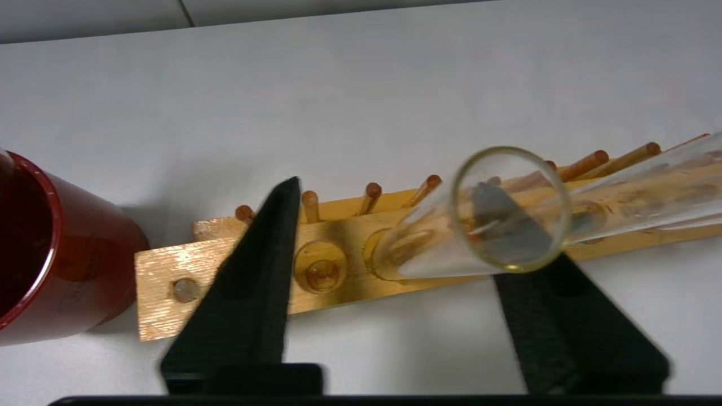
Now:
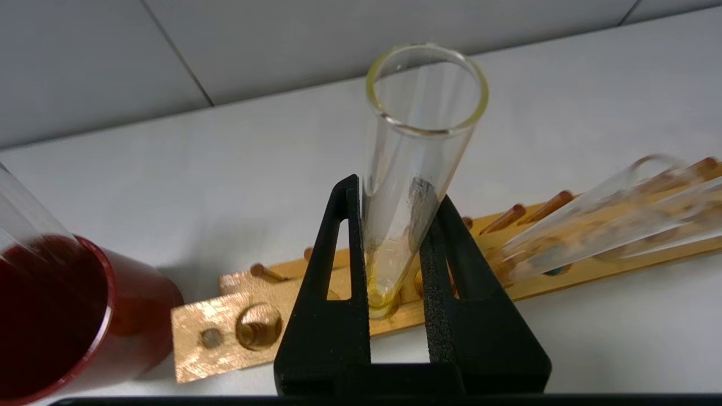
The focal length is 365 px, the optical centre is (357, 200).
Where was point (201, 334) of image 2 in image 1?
[172, 284]
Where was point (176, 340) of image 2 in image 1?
[141, 290]
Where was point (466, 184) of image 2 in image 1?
[476, 142]
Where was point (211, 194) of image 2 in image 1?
[186, 127]
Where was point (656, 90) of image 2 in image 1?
[681, 61]
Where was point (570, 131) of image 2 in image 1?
[589, 95]
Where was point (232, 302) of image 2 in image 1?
[213, 249]
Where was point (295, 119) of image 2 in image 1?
[290, 50]
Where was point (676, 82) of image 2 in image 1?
[702, 54]
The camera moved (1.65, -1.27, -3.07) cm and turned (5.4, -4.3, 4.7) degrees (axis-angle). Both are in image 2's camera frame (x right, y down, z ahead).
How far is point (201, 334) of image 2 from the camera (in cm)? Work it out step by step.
Match in image 1: (172, 284)
Lens distortion: small
Corrected for the turn = (172, 284) rotated by (-5.4, 4.3, -4.7) degrees = (209, 331)
Shift in x = 209 - 201 = 8 px, too small to triangulate
Depth by eye ≈ 17.3 cm
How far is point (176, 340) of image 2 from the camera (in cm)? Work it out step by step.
Match in image 1: (141, 290)
Lens distortion: small
Corrected for the turn = (141, 290) rotated by (-5.4, 4.3, -4.7) degrees = (180, 339)
Shift in x = 180 - 176 = 4 px, too small to triangulate
Depth by eye ≈ 17.3 cm
